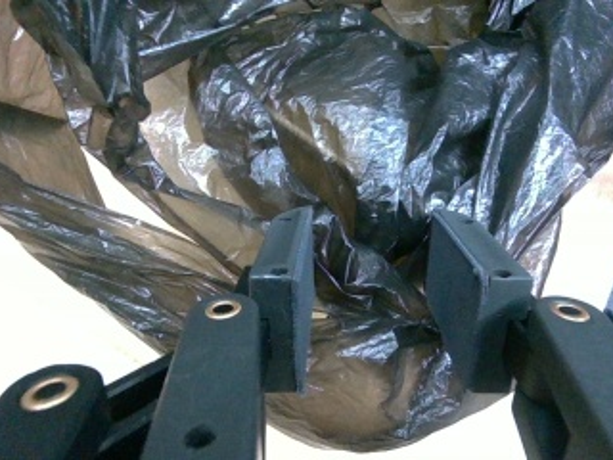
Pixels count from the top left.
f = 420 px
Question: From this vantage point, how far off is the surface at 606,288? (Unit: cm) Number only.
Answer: 29.2

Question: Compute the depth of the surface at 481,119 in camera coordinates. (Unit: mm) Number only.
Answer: 124

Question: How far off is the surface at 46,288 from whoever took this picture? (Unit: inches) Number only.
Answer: 8.6

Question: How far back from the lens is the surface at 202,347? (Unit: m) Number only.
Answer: 0.064

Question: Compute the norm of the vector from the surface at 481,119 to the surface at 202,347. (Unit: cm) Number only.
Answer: 10.6

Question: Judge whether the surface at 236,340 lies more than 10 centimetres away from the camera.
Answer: No

